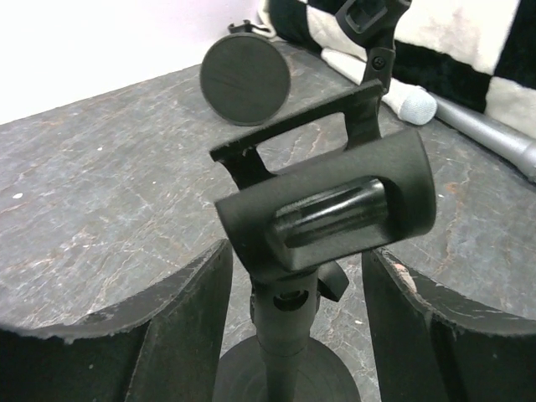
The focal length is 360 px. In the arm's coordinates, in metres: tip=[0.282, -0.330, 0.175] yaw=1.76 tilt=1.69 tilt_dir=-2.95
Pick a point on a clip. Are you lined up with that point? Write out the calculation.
Clip: pixel (326, 208)
Where the gripper would land if lowered vertically: (286, 390)
Gap right in the image ≈ 0.005 m
Gap up in the image ≈ -0.034 m (as if seen from straight overhead; perspective puts the point's pixel above the landing spot)
Image right, in the arm's axes = (cos(yaw), sin(yaw)) = (cos(1.76), sin(1.76)) = (-0.188, 0.982)
Image up, in the arm's axes = (-sin(yaw), cos(yaw)) = (-0.982, -0.188)
Move = gap right · image right + gap up · image up = 0.005 · (-0.188, 0.982) + (-0.034) · (-0.982, -0.188) = (0.032, 0.011) m
New position = tip + move = (0.282, -0.330) + (0.032, 0.011) = (0.314, -0.319) m
Distance to move = √(0.032² + 0.011²) = 0.034 m
Lined up (within 0.02 m)? 0.034 ≥ 0.02, so no
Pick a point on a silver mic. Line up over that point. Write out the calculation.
Silver mic: pixel (510, 142)
Where the gripper would land if lowered vertically: (286, 390)
Gap right in the image ≈ 0.268 m
Gap up in the image ≈ 0.270 m
Image right, in the arm's axes = (cos(yaw), sin(yaw)) = (cos(1.76), sin(1.76)) = (-0.188, 0.982)
Image up, in the arm's axes = (-sin(yaw), cos(yaw)) = (-0.982, -0.188)
Move = gap right · image right + gap up · image up = 0.268 · (-0.188, 0.982) + 0.270 · (-0.982, -0.188) = (-0.316, 0.212) m
New position = tip + move = (0.282, -0.330) + (-0.316, 0.212) = (-0.034, -0.118) m
Distance to move = √((-0.316)² + 0.212²) = 0.381 m
Already lined up (within 0.02 m)? 0.381 ≥ 0.02, so no
